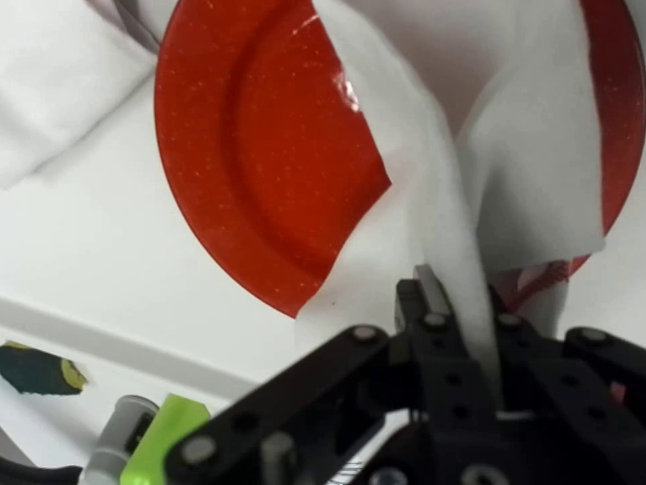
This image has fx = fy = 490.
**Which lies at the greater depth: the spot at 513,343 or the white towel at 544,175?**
The white towel at 544,175.

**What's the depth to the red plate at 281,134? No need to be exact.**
Roughly 29 cm.

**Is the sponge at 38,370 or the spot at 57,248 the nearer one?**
I'd say the spot at 57,248.

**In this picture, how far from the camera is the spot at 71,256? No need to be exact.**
The camera is 37 cm from the spot at 71,256.

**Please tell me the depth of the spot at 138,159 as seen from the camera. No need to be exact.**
Maybe 32 cm.

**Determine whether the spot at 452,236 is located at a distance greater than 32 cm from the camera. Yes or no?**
No.

